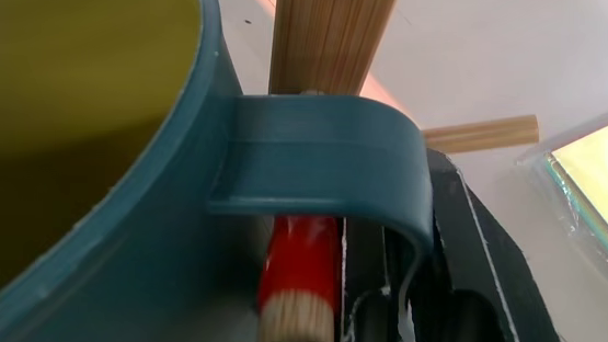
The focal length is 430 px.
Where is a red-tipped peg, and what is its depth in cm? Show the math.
Location: (295, 289)
Endpoints: (259, 295), (340, 295)
Size in pixels = 340 - 259 = 81 px
True size ~ 1.1 cm
Depth = focal length * true size / size in pixels = 430 * 1.1 / 81 = 5.8 cm
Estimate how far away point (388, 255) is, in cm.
6.2
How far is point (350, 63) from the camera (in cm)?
11.1
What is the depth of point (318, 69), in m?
0.11
